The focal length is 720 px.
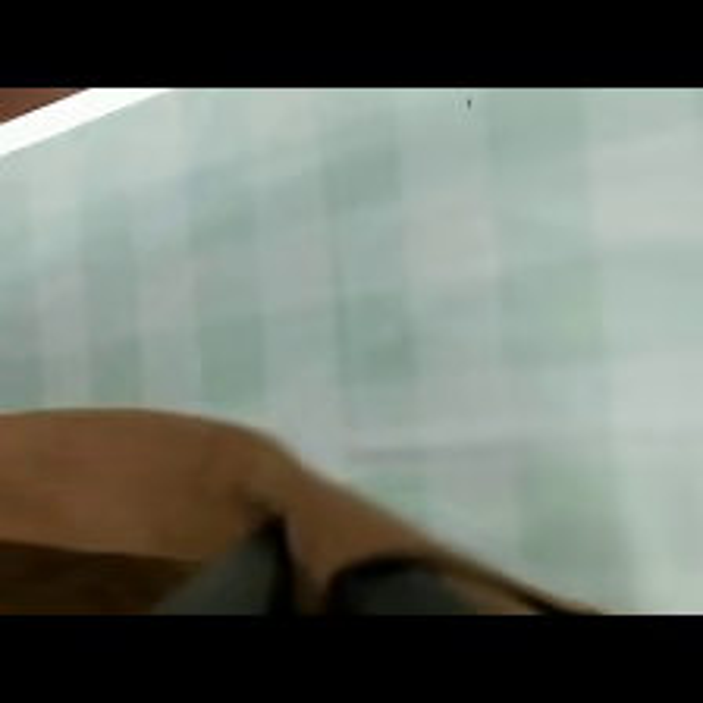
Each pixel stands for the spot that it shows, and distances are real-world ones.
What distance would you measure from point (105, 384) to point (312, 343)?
0.14 metres

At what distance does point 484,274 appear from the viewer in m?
0.31

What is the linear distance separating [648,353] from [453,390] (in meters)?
0.08

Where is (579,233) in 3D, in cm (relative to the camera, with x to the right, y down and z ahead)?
(11.1, -6.3, 29.1)

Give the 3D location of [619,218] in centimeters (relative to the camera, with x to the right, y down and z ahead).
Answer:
(12.4, -6.8, 28.4)

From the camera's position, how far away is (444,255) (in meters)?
0.32

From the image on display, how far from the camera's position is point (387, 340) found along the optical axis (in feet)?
1.08

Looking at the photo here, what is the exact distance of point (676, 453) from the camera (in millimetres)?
273

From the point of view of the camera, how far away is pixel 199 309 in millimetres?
380

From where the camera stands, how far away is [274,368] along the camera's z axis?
0.36 metres

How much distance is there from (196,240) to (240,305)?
0.04m

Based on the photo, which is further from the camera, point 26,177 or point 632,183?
point 26,177

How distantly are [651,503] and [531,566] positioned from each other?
0.175 feet

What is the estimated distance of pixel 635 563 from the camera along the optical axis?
0.28 metres

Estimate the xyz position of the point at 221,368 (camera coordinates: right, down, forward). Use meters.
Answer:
(-0.044, -0.011, 0.374)

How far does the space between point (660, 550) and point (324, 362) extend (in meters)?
0.16

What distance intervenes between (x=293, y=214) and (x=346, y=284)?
0.05 meters

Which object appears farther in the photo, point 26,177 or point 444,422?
point 26,177

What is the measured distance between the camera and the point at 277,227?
14.06 inches

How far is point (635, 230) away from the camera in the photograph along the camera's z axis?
0.924 feet
